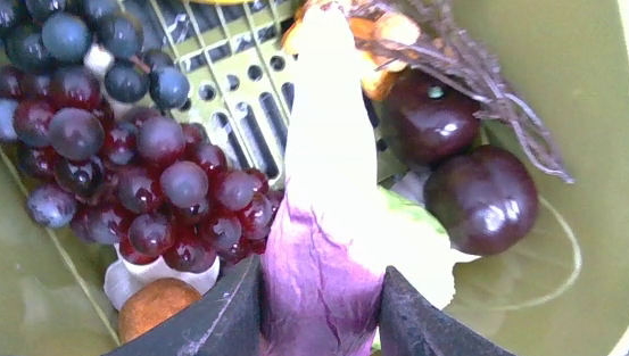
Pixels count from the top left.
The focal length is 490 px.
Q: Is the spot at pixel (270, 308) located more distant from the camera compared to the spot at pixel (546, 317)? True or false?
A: false
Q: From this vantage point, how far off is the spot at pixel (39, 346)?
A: Estimated at 0.17 meters.
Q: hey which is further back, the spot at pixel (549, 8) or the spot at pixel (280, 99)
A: That's the spot at pixel (280, 99).
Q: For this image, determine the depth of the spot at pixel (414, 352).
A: Roughly 0.08 meters.
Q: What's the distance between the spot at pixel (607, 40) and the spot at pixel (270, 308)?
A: That's roughly 0.19 meters.
